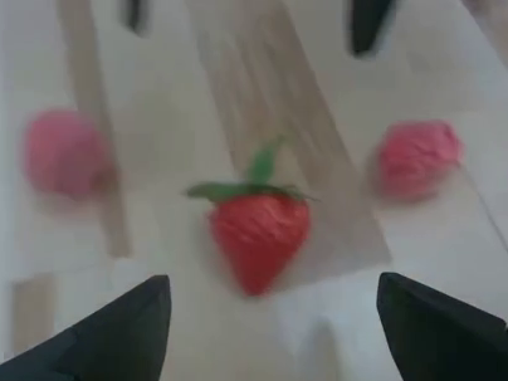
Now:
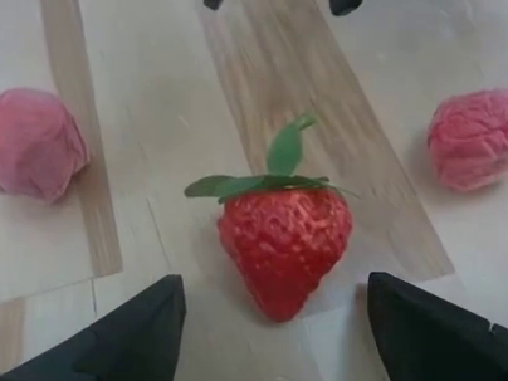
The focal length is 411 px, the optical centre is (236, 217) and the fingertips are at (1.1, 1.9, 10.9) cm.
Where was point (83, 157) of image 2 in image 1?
[104, 165]
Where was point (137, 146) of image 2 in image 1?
[145, 153]
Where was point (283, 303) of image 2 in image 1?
[256, 281]
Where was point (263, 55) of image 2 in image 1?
[250, 80]
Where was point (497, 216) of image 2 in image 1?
[428, 218]
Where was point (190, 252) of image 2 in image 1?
[186, 239]
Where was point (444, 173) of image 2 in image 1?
[389, 183]
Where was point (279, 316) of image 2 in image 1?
[254, 290]
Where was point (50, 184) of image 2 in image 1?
[78, 185]
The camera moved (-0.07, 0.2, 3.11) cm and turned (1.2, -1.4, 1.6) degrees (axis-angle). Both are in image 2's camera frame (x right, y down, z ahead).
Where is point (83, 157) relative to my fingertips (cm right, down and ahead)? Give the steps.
Match in image 1: (104, 165)
Lens distortion: small
With the camera's turn undone = (104, 165) rotated by (-1.2, 1.4, -1.6) degrees = (114, 178)
Disparity in x = 114 − 83 = 31 px
Pixels from centre = 114 − 236 = -122 px
Depth = (focal length × move right − pixels from centre × move ahead) / disparity = (411 × (-0.07) − (-122) × 3.11) / 31 = (-28.77 − (-379.42)) / 31 = 350.65 / 31 = 11.3 cm
Right of the camera = (x − centre x) × depth / focal length = (83 − 236) × 11.3 / 411 = -4.2 cm
Down from the camera = (y − centre y) × depth / focal length = (157 − 217) × 11.3 / 411 = -1.6 cm
Offset = (right, down, depth) − fingertips = (-4.2, -1.6, 11.3) − (1.1, 1.9, 10.9) = (-5.3, -3.5, 0.4) cm
Is that point where the fingertips would close? no
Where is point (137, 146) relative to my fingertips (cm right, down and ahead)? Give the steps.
Match in image 1: (145, 153)
Lens distortion: small
With the camera's turn undone = (145, 153) rotated by (-1.2, 1.4, -1.6) degrees = (154, 164)
Disparity in y = 164 − 146 = 18 px
Pixels from centre = 164 − 217 = -53 px
Depth = (focal length × move down − pixels from centre × move ahead) / disparity = (411 × 0.2 − (-53) × 3.11) / 18 = (82.2 − (-164.83)) / 18 = 247.03 / 18 = 13.7 cm
Right of the camera = (x − centre x) × depth / focal length = (137 − 236) × 13.7 / 411 = -3.3 cm
Down from the camera = (y − centre y) × depth / focal length = (146 − 217) × 13.7 / 411 = -2.4 cm
Offset = (right, down, depth) − fingertips = (-3.3, -2.4, 13.7) − (1.1, 1.9, 10.9) = (-4.4, -4.3, 2.8) cm
Is that point where the fingertips would close? no
